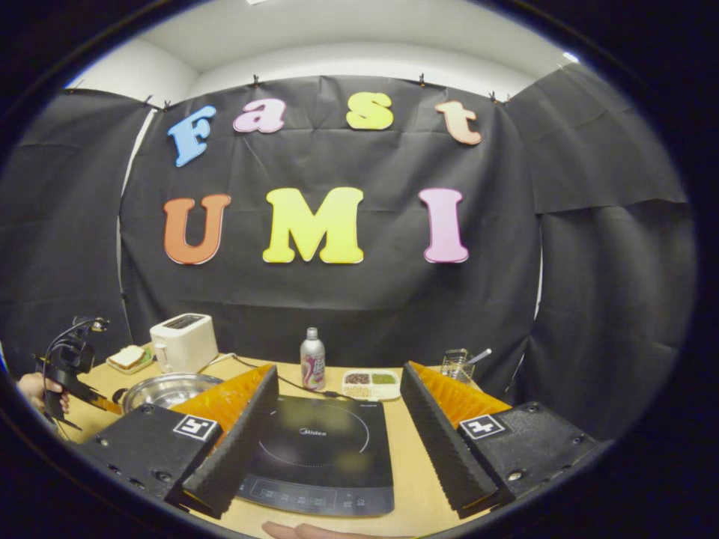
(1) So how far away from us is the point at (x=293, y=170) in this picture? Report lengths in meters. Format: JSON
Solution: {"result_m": 0.843}
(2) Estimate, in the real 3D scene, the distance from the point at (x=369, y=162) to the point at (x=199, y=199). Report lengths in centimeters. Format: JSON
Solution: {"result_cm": 71.3}
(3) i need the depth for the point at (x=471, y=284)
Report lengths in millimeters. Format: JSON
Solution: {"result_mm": 815}
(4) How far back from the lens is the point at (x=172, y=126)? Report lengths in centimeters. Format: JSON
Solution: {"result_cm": 76.8}
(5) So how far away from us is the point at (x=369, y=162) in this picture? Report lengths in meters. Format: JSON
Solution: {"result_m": 0.849}
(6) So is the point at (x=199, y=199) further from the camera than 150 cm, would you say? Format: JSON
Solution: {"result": false}
